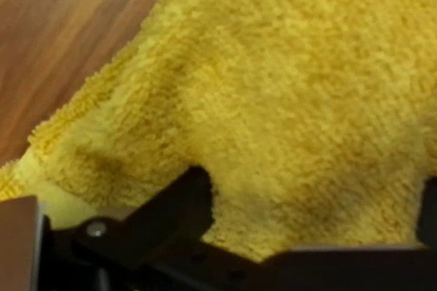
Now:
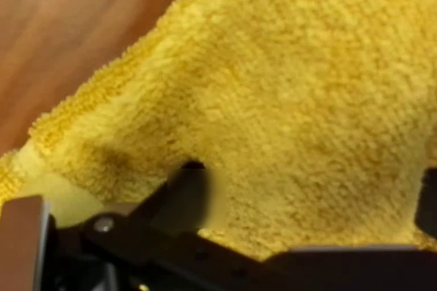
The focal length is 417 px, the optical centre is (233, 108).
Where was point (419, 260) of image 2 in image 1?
on the gripper
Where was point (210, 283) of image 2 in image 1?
on the gripper
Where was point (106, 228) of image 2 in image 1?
on the gripper
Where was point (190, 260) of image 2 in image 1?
on the gripper
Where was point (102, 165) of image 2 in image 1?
moved
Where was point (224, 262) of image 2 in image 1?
on the gripper
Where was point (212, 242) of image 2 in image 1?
on the gripper
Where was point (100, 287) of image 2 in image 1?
on the gripper
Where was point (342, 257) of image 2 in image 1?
on the gripper
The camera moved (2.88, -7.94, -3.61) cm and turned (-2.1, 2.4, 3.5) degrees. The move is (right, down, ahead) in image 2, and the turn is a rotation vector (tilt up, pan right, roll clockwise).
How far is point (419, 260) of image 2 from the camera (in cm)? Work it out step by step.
Match in image 1: it moves with the camera, so can't triangulate
Depth ≈ 9.3 cm
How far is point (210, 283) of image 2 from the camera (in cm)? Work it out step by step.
Match in image 1: it moves with the camera, so can't triangulate
Depth ≈ 8.4 cm
